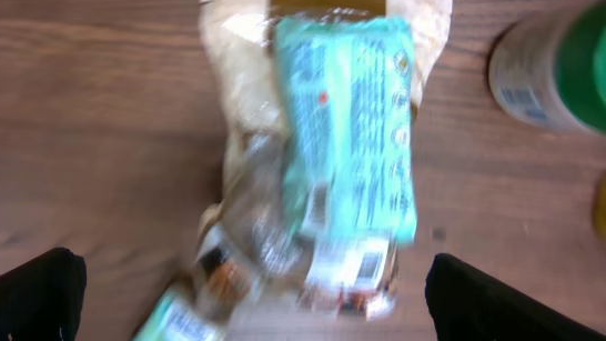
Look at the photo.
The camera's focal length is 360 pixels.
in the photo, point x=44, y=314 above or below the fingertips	below
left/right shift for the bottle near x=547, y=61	right by 5.6 inches
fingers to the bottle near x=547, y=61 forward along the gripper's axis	3.9 inches
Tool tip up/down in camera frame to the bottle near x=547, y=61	up
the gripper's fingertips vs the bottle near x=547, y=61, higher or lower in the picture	lower
